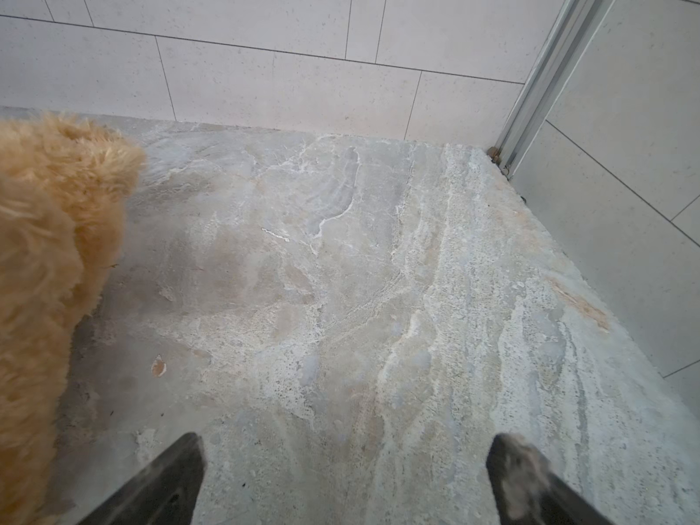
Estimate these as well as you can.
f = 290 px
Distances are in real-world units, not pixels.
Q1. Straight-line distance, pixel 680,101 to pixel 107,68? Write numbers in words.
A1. fifty-eight centimetres

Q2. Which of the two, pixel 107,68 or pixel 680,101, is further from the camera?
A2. pixel 107,68

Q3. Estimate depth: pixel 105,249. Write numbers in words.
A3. fifteen centimetres

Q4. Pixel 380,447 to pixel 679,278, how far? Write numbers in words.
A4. thirty centimetres

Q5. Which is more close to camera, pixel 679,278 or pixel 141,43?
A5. pixel 679,278

